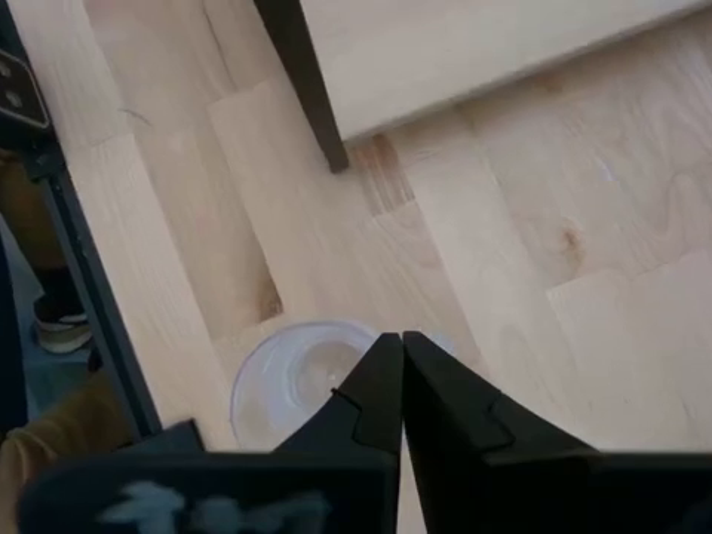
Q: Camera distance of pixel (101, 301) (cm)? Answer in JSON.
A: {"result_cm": 28.4}
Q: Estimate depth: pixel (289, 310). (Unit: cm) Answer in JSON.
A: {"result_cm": 28.0}
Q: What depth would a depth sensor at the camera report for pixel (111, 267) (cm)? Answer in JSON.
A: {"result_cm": 28.3}
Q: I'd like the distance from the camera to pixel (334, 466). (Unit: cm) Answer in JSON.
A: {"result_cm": 3.4}
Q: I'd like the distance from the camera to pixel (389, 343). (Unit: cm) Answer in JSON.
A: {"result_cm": 9.6}
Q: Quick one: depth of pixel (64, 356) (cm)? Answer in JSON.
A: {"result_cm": 95.0}
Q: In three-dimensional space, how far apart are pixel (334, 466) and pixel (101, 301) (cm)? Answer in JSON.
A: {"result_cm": 29.2}
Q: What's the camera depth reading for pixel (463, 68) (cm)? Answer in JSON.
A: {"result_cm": 24.1}
